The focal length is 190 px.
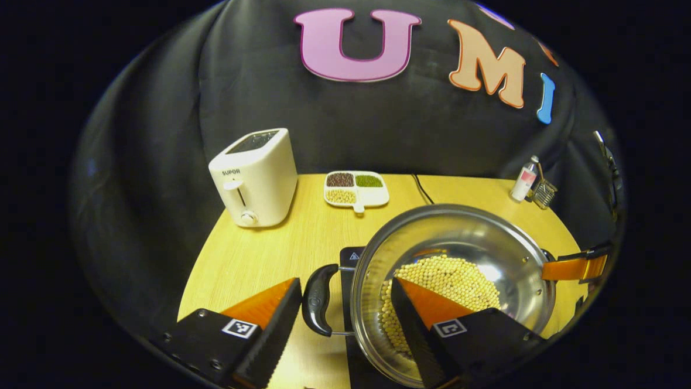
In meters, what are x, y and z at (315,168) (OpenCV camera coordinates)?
(-0.083, -0.084, 0.519)

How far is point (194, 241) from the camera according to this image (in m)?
0.387

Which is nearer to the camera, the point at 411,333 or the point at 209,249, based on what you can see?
the point at 411,333

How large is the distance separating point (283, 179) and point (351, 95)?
274mm

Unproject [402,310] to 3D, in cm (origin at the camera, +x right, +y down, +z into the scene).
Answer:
(4.0, 9.1, 10.3)

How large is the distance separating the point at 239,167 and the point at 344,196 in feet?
0.773

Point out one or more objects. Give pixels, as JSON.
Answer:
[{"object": "induction cooktop", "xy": [375, 375]}]

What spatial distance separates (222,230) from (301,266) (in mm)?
197

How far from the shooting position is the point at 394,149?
0.489 meters

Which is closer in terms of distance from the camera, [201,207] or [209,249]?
[209,249]

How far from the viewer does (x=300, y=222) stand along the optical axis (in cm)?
35.8

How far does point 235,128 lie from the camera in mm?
411

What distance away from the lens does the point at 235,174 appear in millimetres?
254

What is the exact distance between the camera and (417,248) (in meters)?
0.199

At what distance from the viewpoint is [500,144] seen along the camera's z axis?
0.458m

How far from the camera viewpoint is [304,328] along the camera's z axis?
0.182 meters

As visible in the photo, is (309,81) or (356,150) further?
(356,150)

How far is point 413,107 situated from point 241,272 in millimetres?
547
